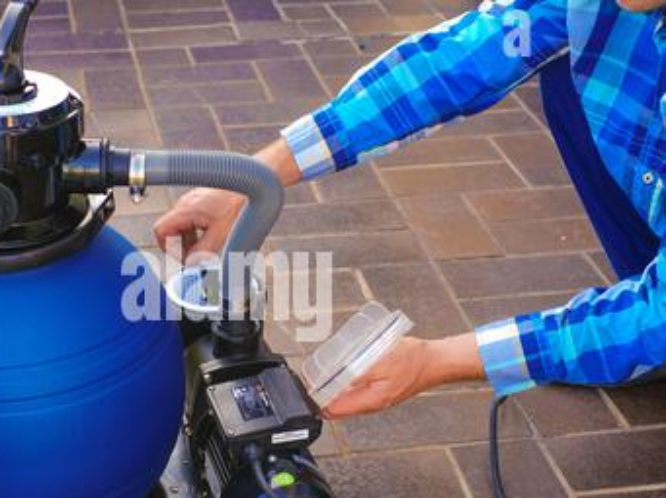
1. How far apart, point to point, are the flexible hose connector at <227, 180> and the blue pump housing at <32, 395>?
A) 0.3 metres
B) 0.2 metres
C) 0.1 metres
A) 0.3 metres
